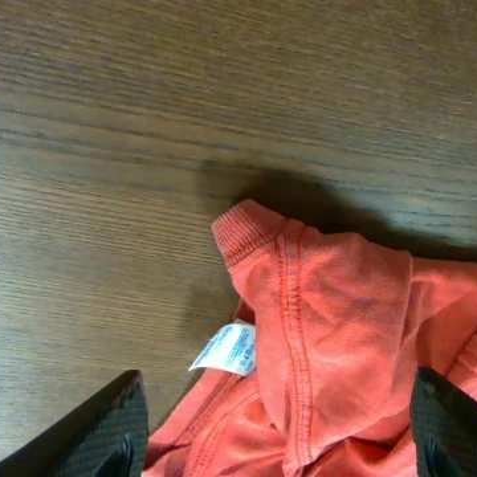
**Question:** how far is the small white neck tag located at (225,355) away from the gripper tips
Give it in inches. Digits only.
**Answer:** 4.5

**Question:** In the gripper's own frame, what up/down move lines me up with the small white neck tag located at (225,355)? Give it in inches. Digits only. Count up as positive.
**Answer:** -2.7

